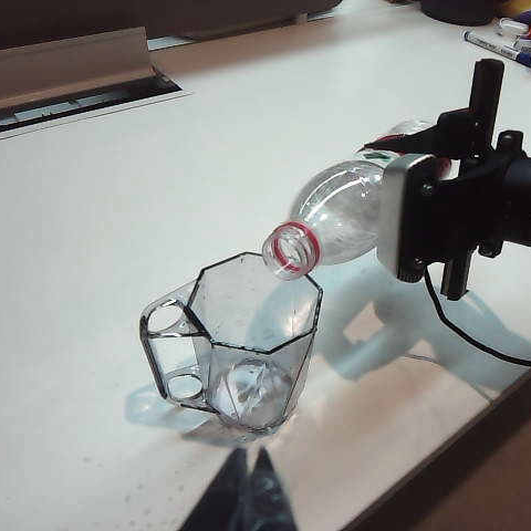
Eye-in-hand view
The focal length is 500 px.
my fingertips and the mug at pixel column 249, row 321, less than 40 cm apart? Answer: Yes.
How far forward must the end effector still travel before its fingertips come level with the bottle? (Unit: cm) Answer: 21.8
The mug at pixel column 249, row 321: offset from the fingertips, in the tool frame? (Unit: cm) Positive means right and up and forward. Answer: -2.7, -11.8, 21.5
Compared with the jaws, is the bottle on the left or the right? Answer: right
